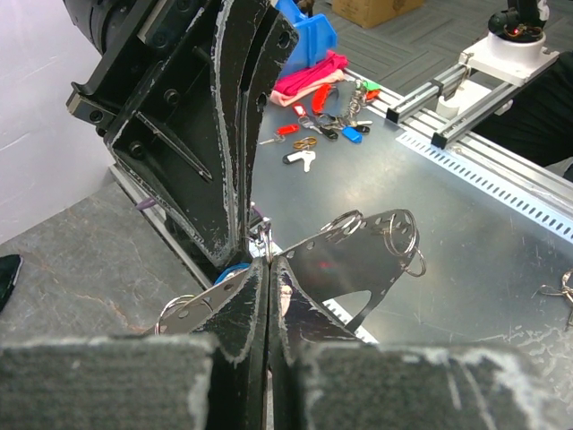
Operator: Tell me how far it is between the rail at column 477, row 114 and the spot at column 452, row 331.
Robot: 46.6 cm
Operator: Camera-to-spot at column 452, row 331 range?
Robot: 51.7 cm
Operator: The rail at column 477, row 114 closer than the spot at column 475, row 22?
Robot: yes
